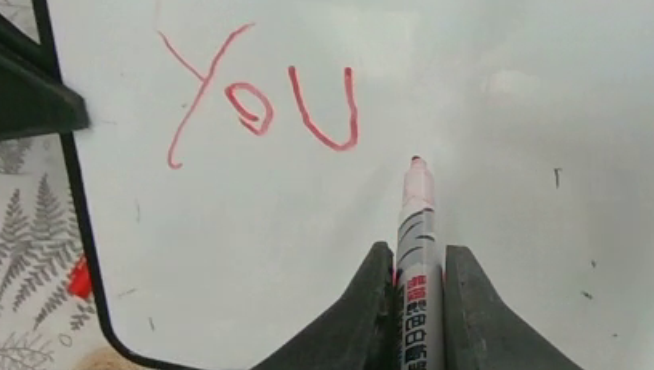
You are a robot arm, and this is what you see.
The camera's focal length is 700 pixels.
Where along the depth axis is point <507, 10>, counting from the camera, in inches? The depth is 8.1 in.
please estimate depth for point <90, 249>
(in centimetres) Point <90, 249> sits about 31.5 cm away.
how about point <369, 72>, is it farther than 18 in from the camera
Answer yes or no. No
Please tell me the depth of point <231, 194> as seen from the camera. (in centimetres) It's 27.4 cm away.
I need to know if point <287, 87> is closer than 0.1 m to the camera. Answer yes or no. No
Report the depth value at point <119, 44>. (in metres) I'd estimate 0.262 m.
